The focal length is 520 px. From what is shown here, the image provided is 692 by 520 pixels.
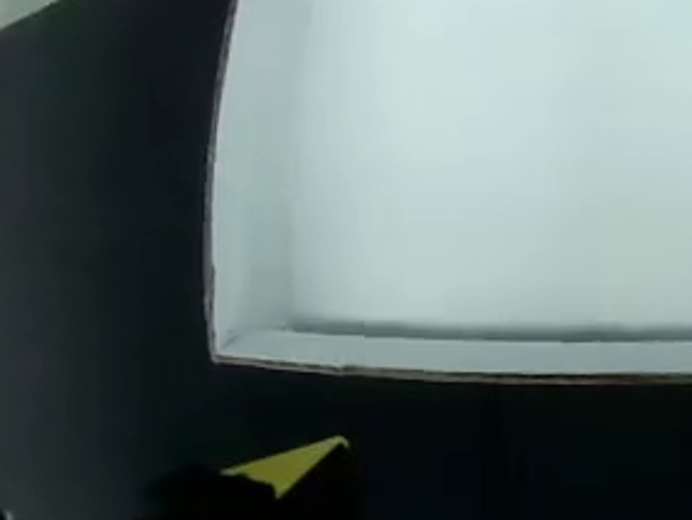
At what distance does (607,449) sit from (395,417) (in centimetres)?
15.4

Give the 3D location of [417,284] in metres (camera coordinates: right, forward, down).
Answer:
(0.049, 0.353, 0.017)

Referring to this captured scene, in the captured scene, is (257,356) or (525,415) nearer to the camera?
(257,356)

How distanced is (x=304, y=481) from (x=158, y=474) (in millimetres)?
445

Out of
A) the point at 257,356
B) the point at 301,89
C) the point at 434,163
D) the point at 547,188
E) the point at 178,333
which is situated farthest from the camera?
the point at 178,333

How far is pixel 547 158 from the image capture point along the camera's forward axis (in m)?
0.319

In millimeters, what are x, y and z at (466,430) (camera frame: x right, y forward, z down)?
(80, 346, 120)

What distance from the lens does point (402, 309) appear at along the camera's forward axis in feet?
1.170

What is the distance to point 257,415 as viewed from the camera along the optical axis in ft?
1.346

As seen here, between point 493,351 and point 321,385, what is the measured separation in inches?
6.15

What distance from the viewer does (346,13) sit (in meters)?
0.372

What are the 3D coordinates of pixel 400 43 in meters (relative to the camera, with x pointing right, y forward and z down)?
(0.031, 0.356, -0.157)

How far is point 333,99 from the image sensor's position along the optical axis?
1.229ft

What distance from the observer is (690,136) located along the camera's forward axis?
0.283 metres

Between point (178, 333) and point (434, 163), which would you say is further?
point (178, 333)

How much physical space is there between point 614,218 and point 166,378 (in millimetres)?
393

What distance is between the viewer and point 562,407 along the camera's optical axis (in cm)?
32.1

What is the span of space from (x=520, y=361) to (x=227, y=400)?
0.264 m

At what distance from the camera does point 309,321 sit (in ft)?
1.256

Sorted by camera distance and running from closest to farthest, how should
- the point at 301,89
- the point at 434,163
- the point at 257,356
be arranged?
the point at 257,356, the point at 434,163, the point at 301,89

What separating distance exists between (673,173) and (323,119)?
25.1 centimetres

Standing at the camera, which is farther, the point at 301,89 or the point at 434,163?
the point at 301,89

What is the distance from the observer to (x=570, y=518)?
32.0 cm
